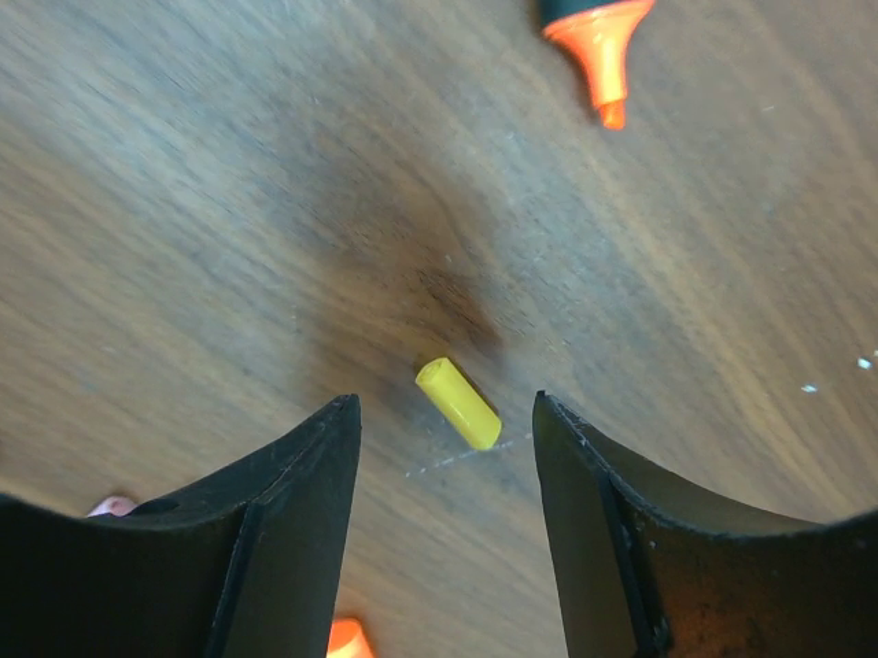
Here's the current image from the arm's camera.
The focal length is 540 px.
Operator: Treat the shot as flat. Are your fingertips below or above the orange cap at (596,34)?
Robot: The fingertips appear below the orange cap at (596,34) in the shot.
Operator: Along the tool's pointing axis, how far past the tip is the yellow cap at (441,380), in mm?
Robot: Roughly 13 mm ahead of the tips.
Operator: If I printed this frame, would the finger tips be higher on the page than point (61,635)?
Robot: Yes.
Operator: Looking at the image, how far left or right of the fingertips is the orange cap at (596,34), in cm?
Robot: Should be 3.6 cm right.
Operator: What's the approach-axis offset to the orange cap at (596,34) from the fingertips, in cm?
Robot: About 5.5 cm, forward only.
